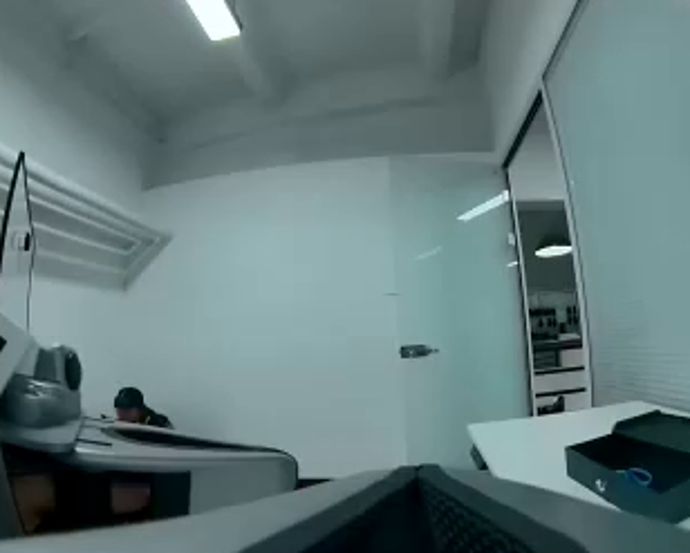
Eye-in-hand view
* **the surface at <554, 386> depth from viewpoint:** 7.9 feet
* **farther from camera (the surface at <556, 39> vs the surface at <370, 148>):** the surface at <370, 148>
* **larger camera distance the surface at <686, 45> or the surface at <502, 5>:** the surface at <502, 5>
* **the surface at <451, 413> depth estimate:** 7.0 feet
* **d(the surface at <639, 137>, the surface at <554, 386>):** 7.5 feet
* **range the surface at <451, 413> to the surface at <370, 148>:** 7.5 feet
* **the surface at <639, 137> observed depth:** 2.7 feet
